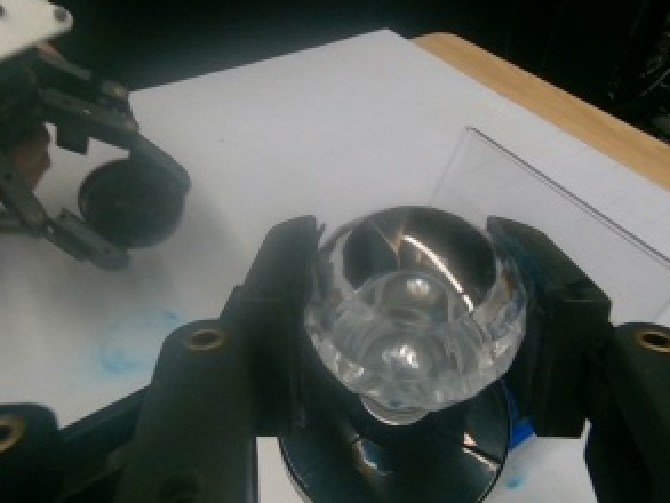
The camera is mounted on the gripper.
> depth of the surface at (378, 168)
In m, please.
0.405 m
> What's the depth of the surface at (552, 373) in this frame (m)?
0.077 m
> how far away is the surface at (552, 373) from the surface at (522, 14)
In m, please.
1.571 m
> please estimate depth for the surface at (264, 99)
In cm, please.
48.6 cm
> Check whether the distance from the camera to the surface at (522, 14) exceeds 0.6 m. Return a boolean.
true
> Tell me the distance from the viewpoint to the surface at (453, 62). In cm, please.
58.3 cm
